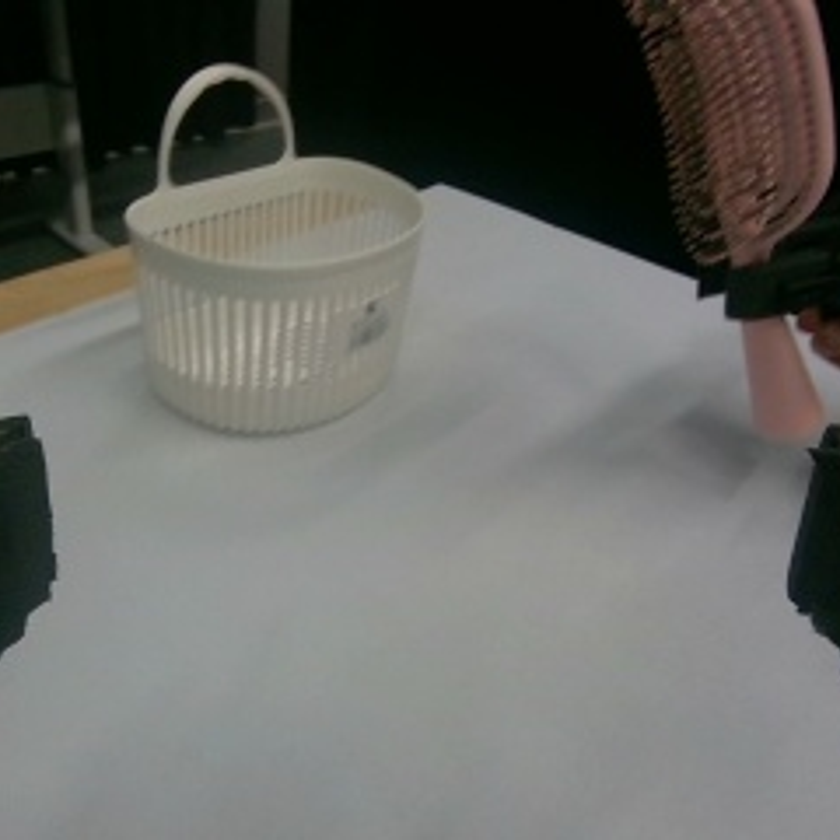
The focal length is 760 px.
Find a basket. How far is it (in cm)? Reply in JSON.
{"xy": [281, 306], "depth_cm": 34.5}
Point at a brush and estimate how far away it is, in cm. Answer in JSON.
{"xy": [736, 120], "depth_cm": 27.7}
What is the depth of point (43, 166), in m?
2.33
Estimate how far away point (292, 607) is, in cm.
31.3
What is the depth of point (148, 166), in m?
2.46
